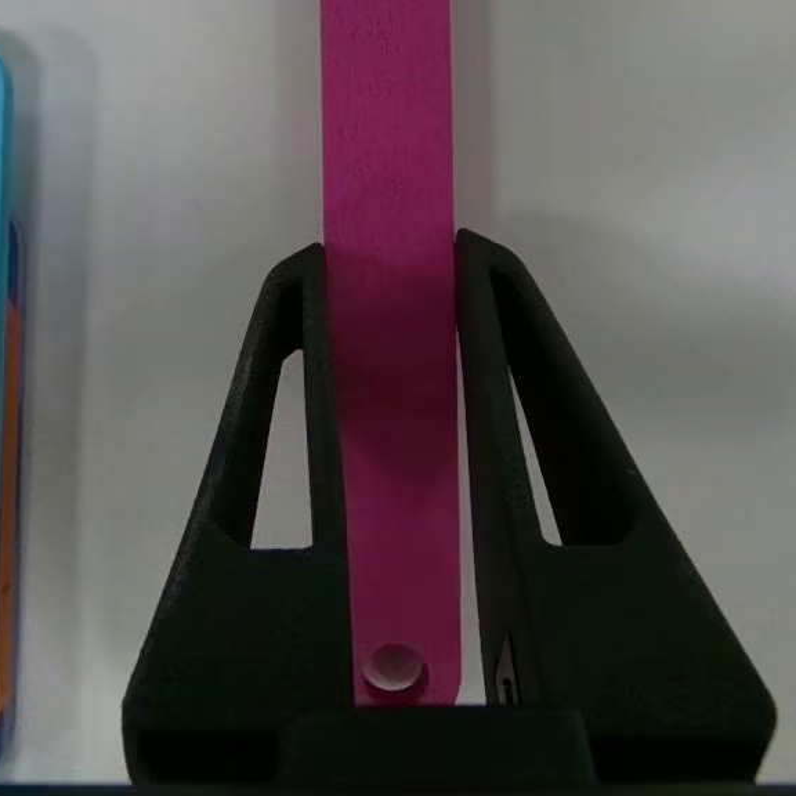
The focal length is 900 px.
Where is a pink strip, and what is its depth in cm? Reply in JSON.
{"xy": [389, 148], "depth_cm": 12.2}
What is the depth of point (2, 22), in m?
0.135
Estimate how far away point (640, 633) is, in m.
0.076
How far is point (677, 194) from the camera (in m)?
0.127
